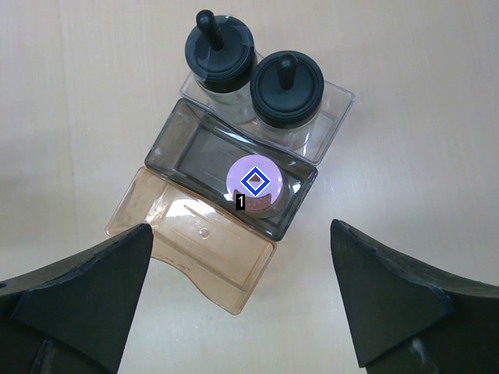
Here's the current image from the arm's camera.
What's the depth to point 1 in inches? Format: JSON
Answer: {"estimate_in": 9.9}
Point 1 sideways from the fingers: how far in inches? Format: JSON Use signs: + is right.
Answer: {"right_in": 0.4}
